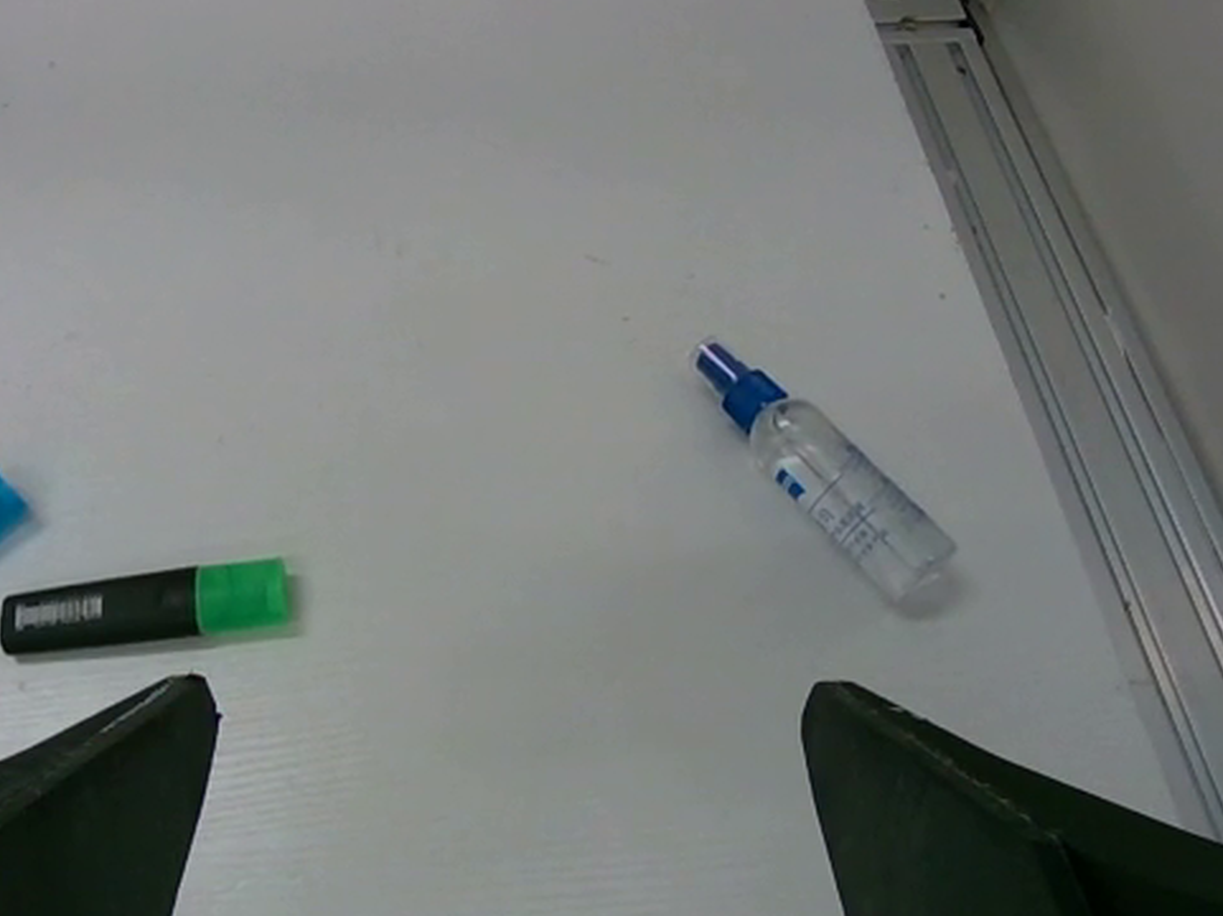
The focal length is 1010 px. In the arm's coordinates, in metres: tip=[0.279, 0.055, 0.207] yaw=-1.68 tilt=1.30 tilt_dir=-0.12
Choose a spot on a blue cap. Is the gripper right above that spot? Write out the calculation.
Blue cap: at (753, 400)
Where the gripper would land: (490, 893)
Offset right in the image ~ 0.104 m
Offset up in the image ~ 0.188 m
Image right, in the arm's axes = (cos(yaw), sin(yaw)) = (cos(-1.68), sin(-1.68)) = (-0.109, -0.994)
Image up, in the arm's axes = (-sin(yaw), cos(yaw)) = (0.994, -0.109)
Move = offset right * image right + offset up * image up = 0.104 * (-0.109, -0.994) + 0.188 * (0.994, -0.109) = (0.176, -0.124) m
Goal = tip + move = (0.279, 0.055) + (0.176, -0.124) = (0.455, -0.069) m
Distance to move = sqrt(0.176**2 + (-0.124)**2) = 0.215 m
Lined up (within 0.02 m)? 0.215 >= 0.02, so no
